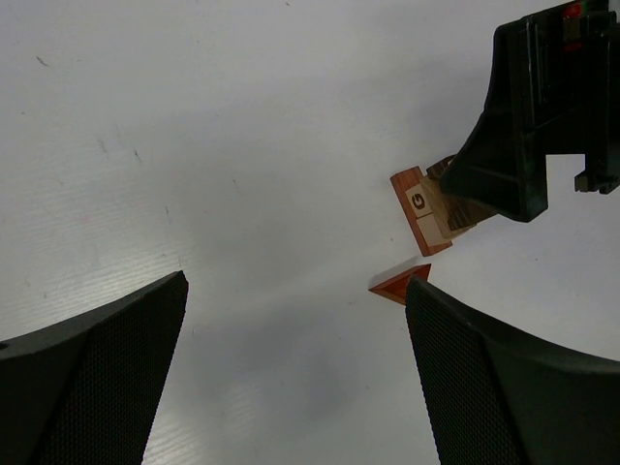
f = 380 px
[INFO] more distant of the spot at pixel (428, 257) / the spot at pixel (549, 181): the spot at pixel (549, 181)
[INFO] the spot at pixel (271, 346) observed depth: 33.0cm
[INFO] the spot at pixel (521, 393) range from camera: 6.6cm
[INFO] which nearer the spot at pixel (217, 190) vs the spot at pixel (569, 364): the spot at pixel (569, 364)
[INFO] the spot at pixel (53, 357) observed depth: 7.4cm
